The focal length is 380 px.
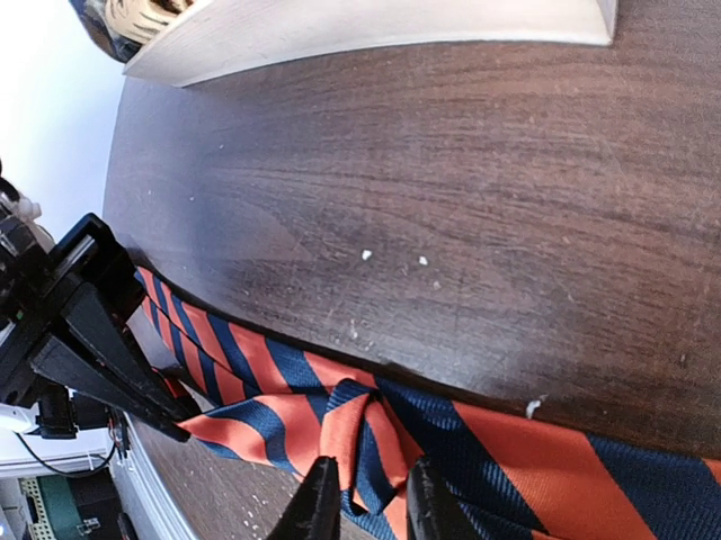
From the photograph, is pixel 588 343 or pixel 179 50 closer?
pixel 588 343

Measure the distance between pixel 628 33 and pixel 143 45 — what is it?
23.5 cm

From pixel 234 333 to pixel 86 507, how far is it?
0.851m

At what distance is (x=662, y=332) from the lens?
0.201ft

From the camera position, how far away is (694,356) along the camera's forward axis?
0.184 feet

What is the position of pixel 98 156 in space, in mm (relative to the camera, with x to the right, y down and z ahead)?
(-482, -200, 553)

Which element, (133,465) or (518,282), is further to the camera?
(133,465)

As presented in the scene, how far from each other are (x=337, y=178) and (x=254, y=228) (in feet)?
0.191

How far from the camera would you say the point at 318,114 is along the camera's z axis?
13.8 cm

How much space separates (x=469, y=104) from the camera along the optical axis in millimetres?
94

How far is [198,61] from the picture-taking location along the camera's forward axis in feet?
0.575

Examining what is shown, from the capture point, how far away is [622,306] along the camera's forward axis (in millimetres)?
68

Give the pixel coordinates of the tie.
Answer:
(373, 433)

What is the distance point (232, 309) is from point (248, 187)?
2.39 inches

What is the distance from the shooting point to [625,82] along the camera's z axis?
0.065m

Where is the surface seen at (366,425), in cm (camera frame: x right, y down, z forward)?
(0.0, 4.5, 10.2)

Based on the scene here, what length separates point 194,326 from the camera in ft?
0.683

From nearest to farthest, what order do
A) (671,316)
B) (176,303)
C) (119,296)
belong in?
(671,316), (119,296), (176,303)
